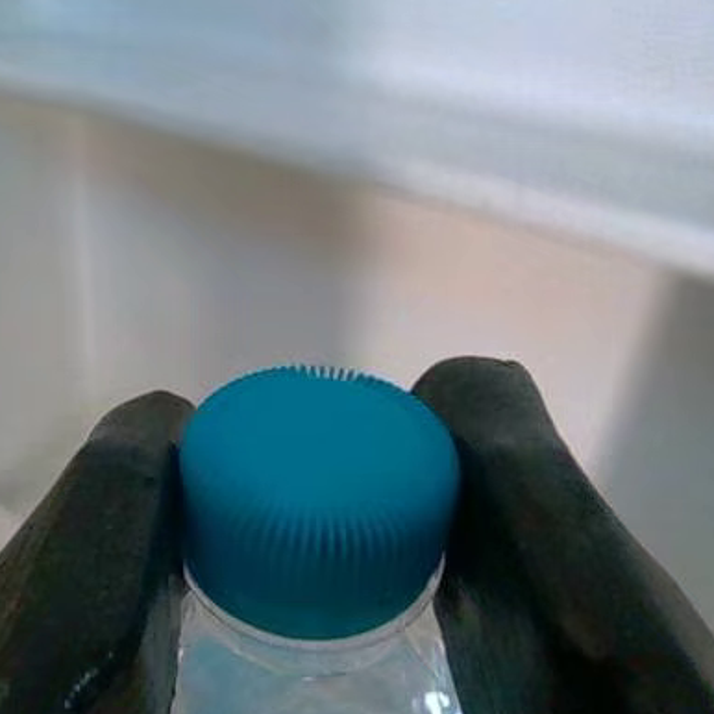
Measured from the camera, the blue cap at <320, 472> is 7.4 centimeters away.
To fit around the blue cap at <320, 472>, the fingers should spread 2.7 centimeters.
